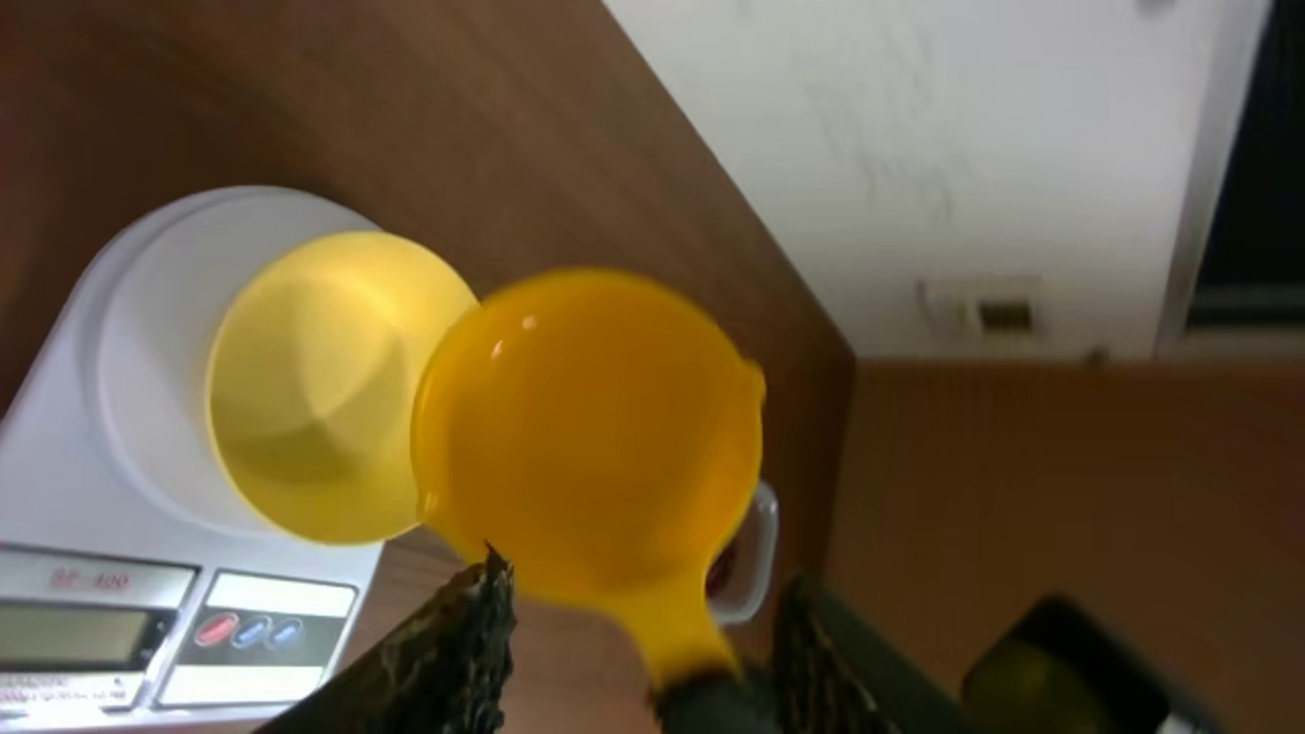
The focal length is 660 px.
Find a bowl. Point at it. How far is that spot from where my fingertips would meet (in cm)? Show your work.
Where the fingertips would meet: at (646, 602), depth ≈ 9.5 cm
Bowl: at (306, 388), depth ≈ 27.5 cm
Forward = object depth − fingertip depth = 27.5 − 9.5 = 18.0 cm
Right of the fingertips ≈ -14.4 cm
Down from the fingertips ≈ -2.5 cm
Total distance = √(forward² + right² + down²) = √(18.0² + (-14.4)² + (-2.5)²) = 23.2 cm
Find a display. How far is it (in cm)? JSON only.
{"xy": [74, 633], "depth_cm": 23.2}
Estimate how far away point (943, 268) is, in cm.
71.7
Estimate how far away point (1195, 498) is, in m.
0.73
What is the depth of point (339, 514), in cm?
26.4
